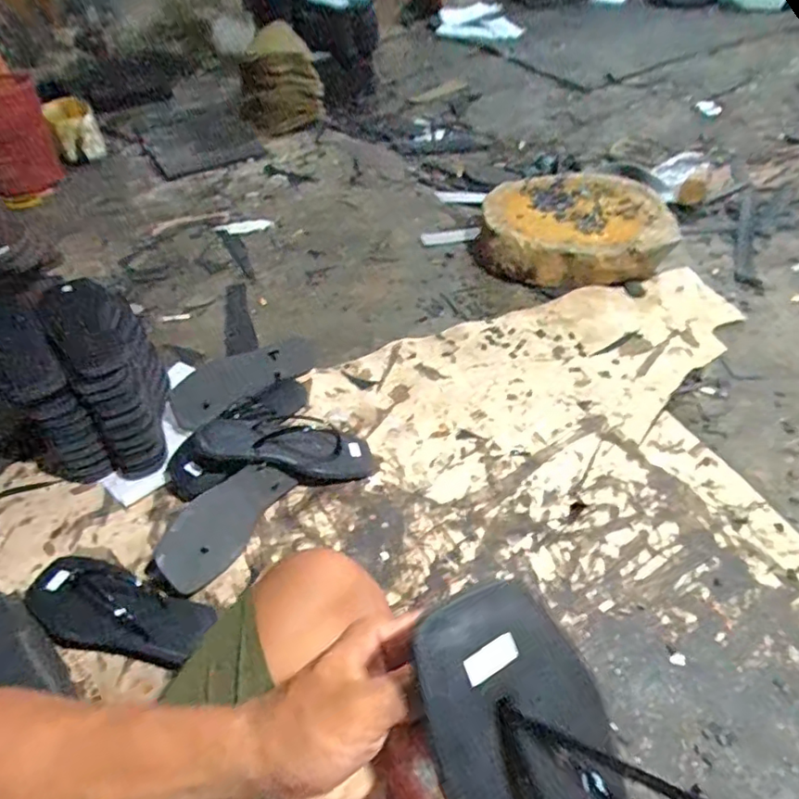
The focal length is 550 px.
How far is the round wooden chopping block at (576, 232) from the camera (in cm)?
111.3
